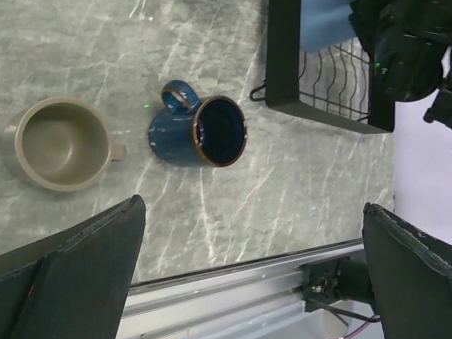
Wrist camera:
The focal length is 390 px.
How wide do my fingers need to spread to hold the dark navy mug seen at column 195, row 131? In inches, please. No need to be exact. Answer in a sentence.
The true width of the dark navy mug seen at column 195, row 131 is 3 inches.
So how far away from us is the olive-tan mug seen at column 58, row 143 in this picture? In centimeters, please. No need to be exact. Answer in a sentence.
The distance between the lens and the olive-tan mug seen at column 58, row 143 is 31 centimeters.
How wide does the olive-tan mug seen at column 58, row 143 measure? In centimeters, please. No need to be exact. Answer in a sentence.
Side to side, the width of the olive-tan mug seen at column 58, row 143 is about 7 centimeters.
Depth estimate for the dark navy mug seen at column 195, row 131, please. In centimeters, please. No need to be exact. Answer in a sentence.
The distance between the lens and the dark navy mug seen at column 195, row 131 is 33 centimeters.
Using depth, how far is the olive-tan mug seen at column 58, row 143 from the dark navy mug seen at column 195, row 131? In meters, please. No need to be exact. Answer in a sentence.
A straight line from the olive-tan mug seen at column 58, row 143 to the dark navy mug seen at column 195, row 131 would be 0.11 meters long.
